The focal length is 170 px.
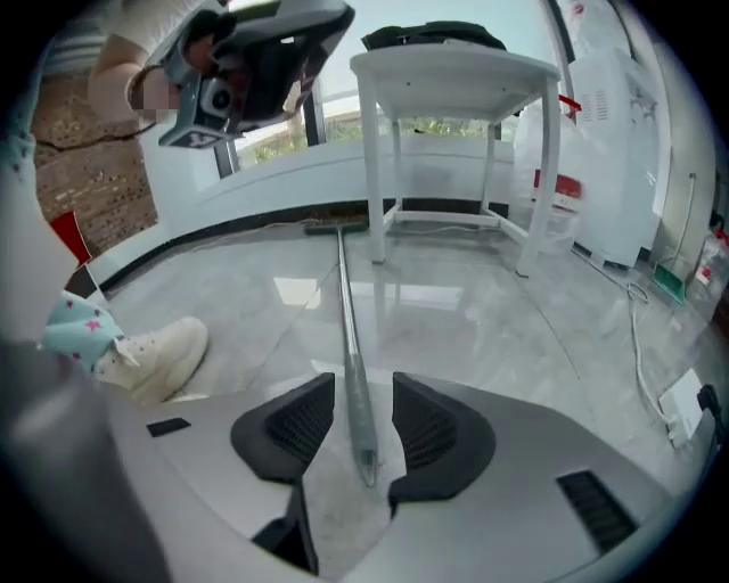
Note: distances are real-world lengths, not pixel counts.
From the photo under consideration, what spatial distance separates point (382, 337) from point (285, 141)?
4.633 feet

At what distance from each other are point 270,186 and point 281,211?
0.16 meters

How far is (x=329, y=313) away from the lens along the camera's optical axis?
0.30 meters

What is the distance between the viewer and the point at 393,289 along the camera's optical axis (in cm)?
33.6

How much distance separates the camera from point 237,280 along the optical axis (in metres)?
0.44

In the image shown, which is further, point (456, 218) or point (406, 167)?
point (406, 167)

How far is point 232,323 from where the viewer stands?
0.961ft

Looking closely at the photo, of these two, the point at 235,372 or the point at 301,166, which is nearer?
the point at 235,372

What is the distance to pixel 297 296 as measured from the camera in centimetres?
34.9

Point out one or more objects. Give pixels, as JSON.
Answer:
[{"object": "handle", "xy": [349, 331]}, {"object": "white table", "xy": [456, 68]}]

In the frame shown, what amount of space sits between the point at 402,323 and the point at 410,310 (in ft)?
0.11

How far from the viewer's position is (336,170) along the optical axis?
0.73 m

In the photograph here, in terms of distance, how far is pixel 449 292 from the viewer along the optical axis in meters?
0.31

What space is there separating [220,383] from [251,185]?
107.8 centimetres

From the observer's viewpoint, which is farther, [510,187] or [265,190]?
[265,190]

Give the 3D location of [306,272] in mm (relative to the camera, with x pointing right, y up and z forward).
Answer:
(-146, 39, 428)

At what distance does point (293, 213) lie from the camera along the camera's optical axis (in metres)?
0.90

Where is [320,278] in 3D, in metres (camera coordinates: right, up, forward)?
(-0.103, 0.023, 0.401)
